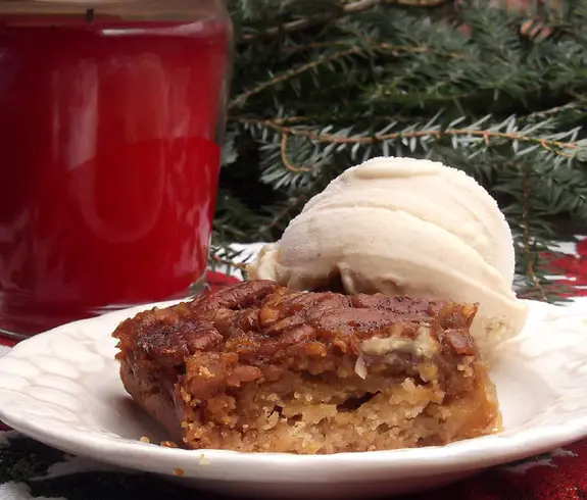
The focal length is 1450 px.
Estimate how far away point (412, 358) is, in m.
0.298
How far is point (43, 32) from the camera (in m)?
0.375
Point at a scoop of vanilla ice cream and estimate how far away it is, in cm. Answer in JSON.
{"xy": [404, 241], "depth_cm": 34.7}
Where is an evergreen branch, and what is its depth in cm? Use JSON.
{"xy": [420, 134], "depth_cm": 46.6}
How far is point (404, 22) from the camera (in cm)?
53.8
